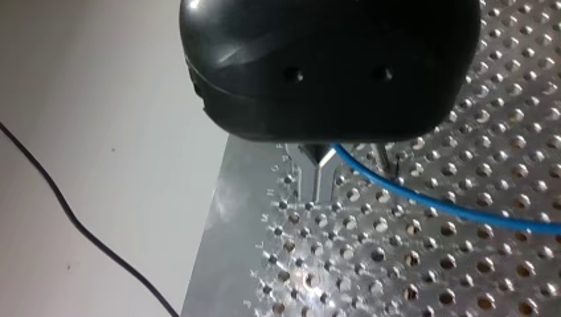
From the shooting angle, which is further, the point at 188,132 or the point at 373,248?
the point at 188,132

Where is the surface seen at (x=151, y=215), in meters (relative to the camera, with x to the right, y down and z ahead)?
(-0.427, 0.144, 1.289)

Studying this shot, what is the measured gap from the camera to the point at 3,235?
1.36m

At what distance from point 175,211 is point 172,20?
0.83 meters

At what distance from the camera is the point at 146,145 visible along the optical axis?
1419 millimetres

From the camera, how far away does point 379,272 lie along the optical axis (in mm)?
255

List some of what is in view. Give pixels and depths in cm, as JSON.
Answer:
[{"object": "thin metal post", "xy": [385, 159], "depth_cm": 26.8}]

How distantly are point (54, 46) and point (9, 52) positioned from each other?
0.30 meters

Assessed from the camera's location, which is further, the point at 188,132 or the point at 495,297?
the point at 188,132

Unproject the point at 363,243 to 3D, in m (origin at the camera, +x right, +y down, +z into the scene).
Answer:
(0.052, 0.048, 0.267)

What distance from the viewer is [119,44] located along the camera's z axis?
5.572ft

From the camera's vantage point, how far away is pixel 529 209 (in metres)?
0.24

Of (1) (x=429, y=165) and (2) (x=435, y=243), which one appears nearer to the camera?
(2) (x=435, y=243)

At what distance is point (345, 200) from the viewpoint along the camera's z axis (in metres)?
0.28

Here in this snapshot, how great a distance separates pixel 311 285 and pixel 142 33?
5.457 ft

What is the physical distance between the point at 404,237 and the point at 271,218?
0.10 m

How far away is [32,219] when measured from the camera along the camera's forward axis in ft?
4.40

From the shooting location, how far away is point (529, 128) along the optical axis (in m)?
0.26
